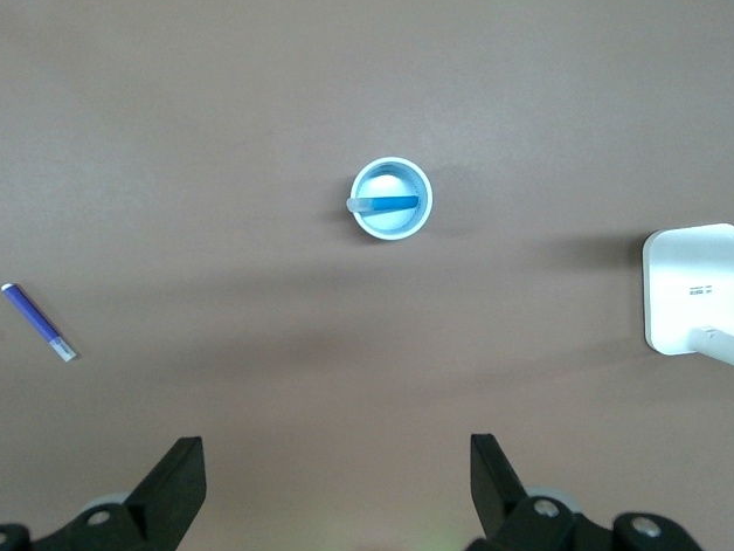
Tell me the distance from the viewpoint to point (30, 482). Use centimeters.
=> I'd estimate 67 cm.
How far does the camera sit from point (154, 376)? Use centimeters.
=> It's about 64 cm away.
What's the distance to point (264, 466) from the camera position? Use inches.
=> Approximately 26 in.
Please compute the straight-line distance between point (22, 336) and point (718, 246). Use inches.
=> Estimated: 37 in.
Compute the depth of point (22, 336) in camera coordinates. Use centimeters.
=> Roughly 64 cm.
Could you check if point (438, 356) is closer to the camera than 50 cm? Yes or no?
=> no
